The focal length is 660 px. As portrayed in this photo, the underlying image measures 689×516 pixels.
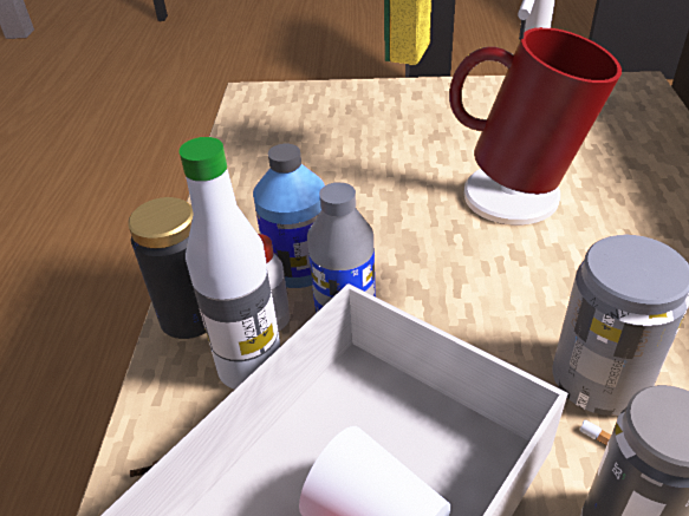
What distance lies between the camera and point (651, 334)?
1.542 feet

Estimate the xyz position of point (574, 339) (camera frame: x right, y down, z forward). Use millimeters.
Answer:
(181, 64, 514)

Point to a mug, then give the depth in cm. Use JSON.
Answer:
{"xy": [538, 106], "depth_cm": 46.0}

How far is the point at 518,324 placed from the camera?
62.4cm

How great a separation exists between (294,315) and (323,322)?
0.101 meters

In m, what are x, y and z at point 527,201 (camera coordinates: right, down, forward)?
(0.208, -0.064, 0.743)

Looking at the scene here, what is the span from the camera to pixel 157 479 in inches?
17.65

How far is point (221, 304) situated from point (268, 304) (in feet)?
0.148

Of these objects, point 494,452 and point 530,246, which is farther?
point 530,246

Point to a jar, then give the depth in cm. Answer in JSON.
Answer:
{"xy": [621, 321], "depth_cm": 46.8}

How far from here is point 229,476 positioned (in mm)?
517

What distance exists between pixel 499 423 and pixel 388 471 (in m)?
0.138

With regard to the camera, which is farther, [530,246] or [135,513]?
[530,246]

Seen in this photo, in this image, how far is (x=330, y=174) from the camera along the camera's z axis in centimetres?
82.7

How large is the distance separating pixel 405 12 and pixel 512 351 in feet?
1.193

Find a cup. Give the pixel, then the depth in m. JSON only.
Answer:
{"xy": [370, 495], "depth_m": 0.429}

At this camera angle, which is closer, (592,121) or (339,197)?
(592,121)

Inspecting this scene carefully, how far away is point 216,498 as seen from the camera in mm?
503

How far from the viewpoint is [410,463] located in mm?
517

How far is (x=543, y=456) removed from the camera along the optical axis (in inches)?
19.55
